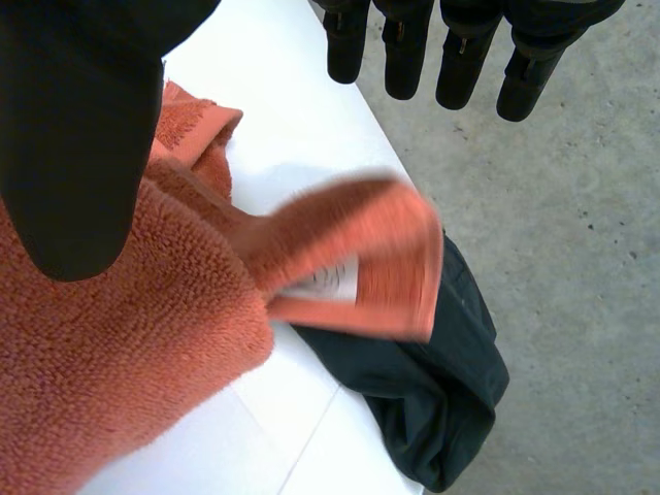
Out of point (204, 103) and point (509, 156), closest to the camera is point (204, 103).
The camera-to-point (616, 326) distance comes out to 66.0cm.
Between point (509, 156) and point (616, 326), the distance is 33.2cm.
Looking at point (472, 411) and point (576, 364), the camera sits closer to point (472, 411).
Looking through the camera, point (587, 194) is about 61.0cm away.
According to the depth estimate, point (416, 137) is 67.9cm from the camera.
